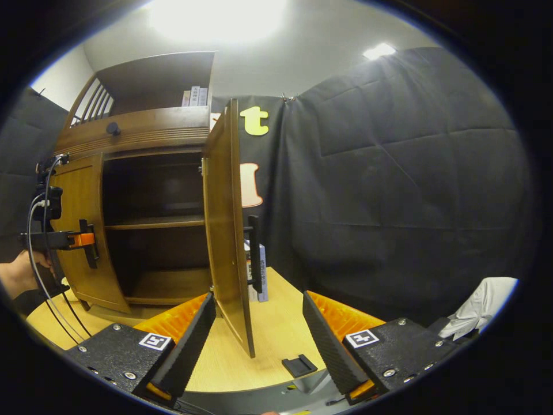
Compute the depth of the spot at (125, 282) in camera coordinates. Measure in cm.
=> Around 51.4 centimeters
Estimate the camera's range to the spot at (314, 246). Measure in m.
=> Around 0.954 meters
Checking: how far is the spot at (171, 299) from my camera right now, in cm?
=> Around 47.9 centimeters
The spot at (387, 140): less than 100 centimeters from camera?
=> Yes
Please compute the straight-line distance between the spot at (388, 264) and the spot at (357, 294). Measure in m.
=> Around 0.223 meters
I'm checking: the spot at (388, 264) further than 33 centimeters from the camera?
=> Yes
